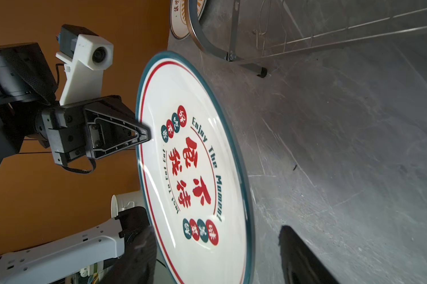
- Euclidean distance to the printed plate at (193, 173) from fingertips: 7.7 cm
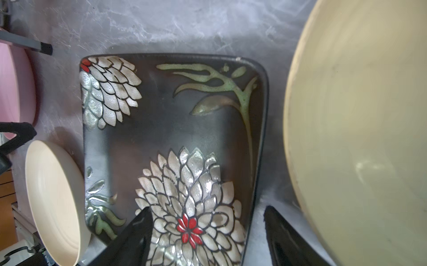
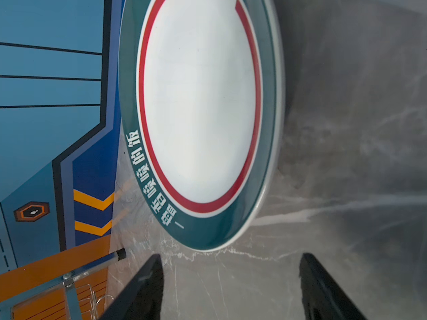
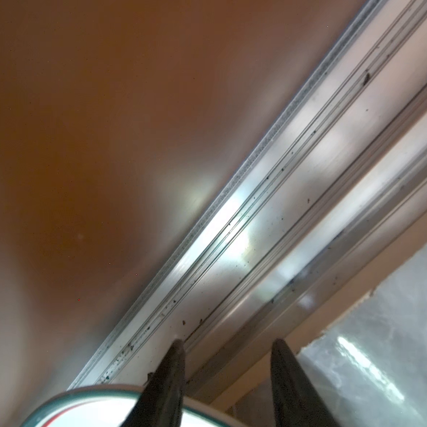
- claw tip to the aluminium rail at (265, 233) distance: 6.4 cm
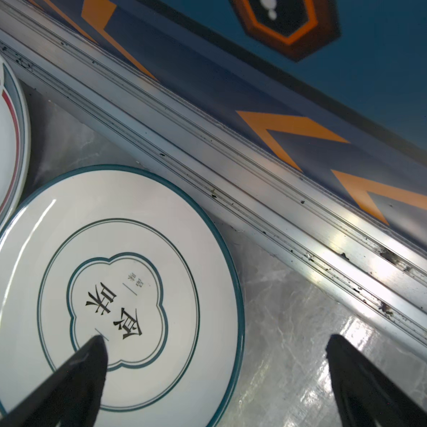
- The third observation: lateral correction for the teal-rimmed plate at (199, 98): left by 2.2 cm
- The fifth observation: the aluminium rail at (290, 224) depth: 18.7 cm
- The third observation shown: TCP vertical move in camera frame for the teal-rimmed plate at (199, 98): up
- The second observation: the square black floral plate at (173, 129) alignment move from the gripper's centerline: left by 2.9 cm / up by 2.9 cm
